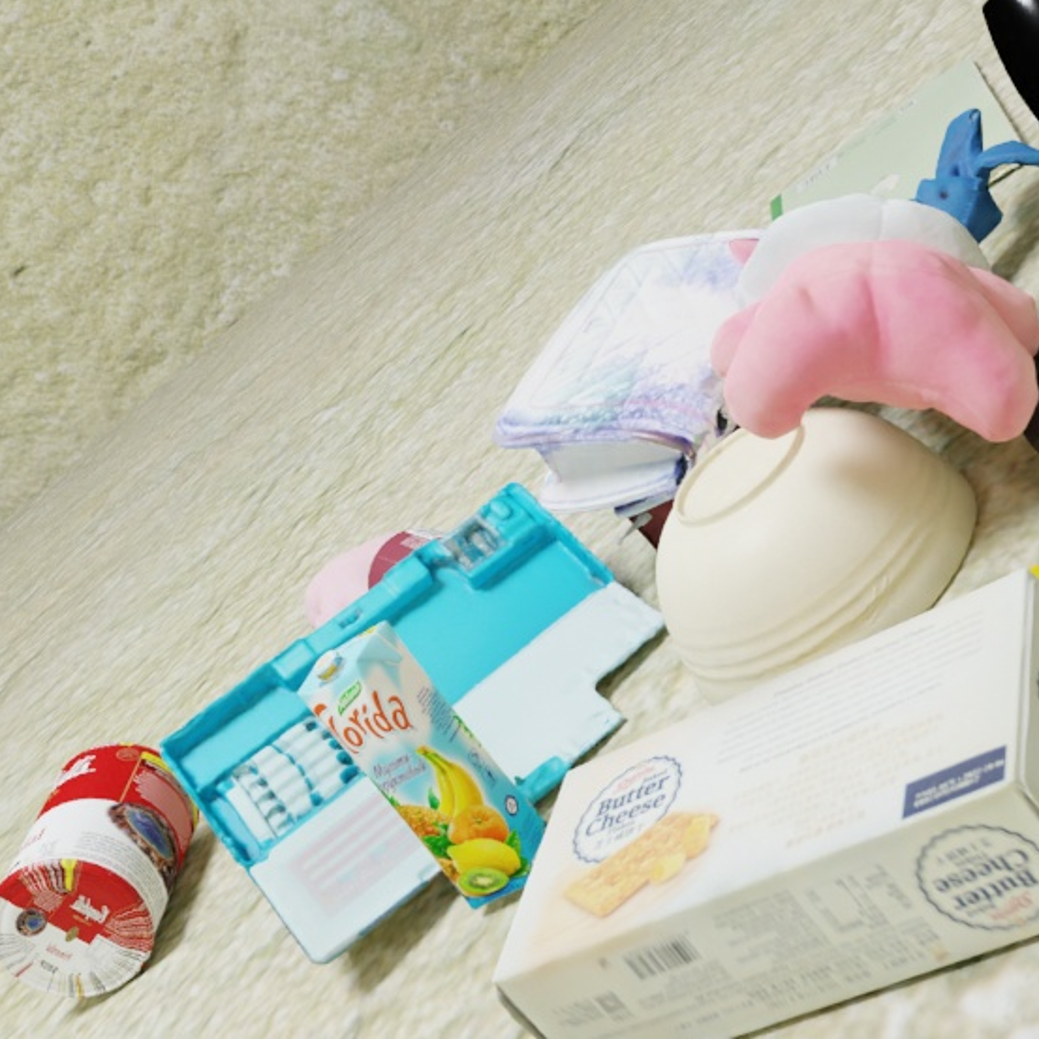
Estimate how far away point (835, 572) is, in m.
0.71
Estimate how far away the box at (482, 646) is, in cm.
83.9
